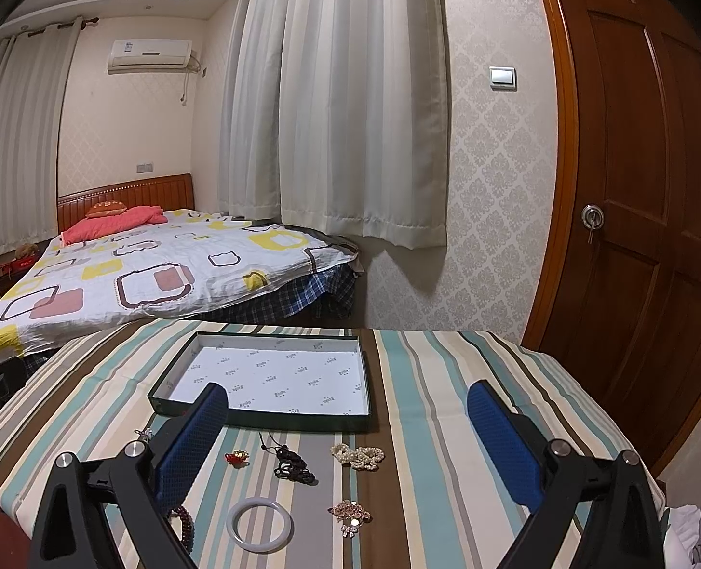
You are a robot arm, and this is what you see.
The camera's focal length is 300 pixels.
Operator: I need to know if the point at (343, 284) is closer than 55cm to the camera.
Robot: no
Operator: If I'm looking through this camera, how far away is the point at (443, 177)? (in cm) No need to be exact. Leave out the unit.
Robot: 90
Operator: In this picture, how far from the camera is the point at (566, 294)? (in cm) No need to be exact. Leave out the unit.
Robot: 72
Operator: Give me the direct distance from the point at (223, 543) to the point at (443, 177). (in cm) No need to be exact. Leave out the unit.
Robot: 104
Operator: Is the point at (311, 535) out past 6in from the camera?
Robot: yes
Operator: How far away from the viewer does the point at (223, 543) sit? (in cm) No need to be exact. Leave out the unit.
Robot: 19
